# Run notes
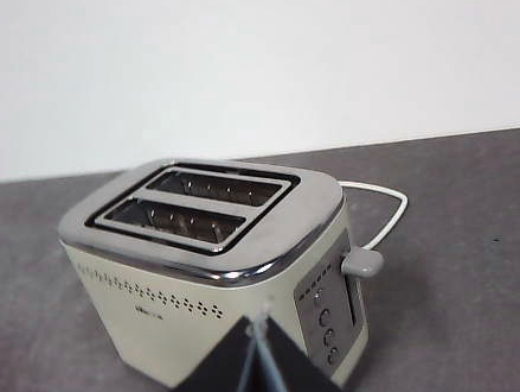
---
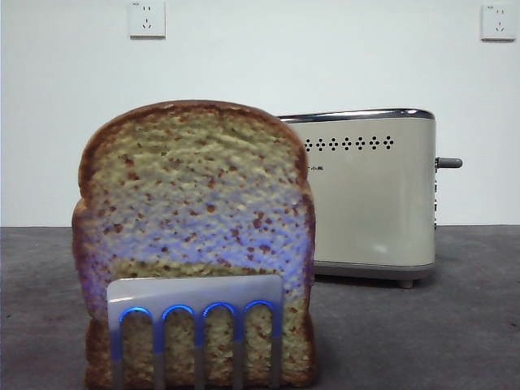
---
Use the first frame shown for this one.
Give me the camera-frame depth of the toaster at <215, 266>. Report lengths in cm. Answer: Looks like 37.1 cm.
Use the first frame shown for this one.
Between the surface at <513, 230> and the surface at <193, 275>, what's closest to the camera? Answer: The surface at <193, 275> is closer.
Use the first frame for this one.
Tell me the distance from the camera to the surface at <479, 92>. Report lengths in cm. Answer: Around 80.7 cm.
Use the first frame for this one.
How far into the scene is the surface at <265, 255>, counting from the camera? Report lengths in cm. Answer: 37.0 cm, roughly.
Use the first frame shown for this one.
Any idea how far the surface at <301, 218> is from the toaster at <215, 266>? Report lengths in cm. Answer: About 7.7 cm.
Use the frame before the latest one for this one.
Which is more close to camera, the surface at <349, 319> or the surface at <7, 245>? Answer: The surface at <349, 319>, I think.
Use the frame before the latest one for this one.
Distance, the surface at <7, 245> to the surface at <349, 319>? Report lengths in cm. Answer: They're about 64.4 cm apart.
